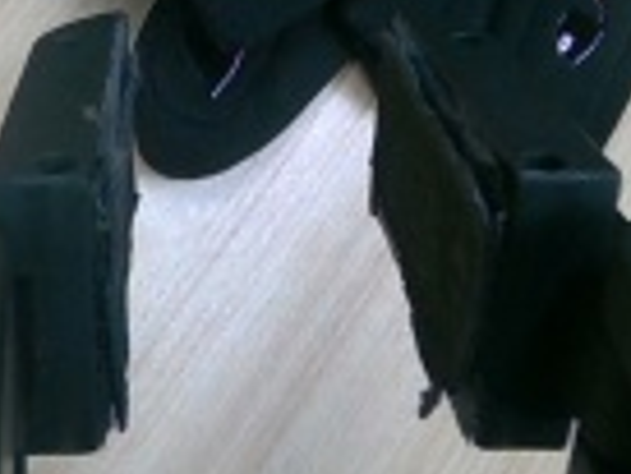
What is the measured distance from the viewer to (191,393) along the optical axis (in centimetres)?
16.8

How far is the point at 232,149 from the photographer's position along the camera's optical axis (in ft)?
0.521

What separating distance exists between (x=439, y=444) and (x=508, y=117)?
10.9cm

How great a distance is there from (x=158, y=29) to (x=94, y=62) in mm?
56

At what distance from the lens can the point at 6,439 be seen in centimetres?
6.2

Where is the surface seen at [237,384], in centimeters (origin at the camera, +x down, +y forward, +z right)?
(2.4, 17.1, -1.4)

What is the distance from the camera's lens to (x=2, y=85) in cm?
15.2

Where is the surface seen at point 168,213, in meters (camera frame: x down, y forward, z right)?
(-0.004, 0.164, -0.025)

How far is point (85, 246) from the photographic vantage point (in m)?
0.082

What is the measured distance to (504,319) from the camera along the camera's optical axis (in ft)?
0.288

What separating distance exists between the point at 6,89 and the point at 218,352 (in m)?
0.056

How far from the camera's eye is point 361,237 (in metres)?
0.180

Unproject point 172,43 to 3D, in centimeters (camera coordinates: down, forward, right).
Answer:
(-3.0, 15.2, -2.2)

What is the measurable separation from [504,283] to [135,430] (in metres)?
0.094

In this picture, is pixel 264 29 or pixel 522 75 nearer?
pixel 522 75

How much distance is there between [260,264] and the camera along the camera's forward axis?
172 millimetres

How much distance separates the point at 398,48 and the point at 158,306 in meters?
0.072

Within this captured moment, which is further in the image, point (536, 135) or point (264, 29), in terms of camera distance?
point (264, 29)

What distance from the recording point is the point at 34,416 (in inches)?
3.38
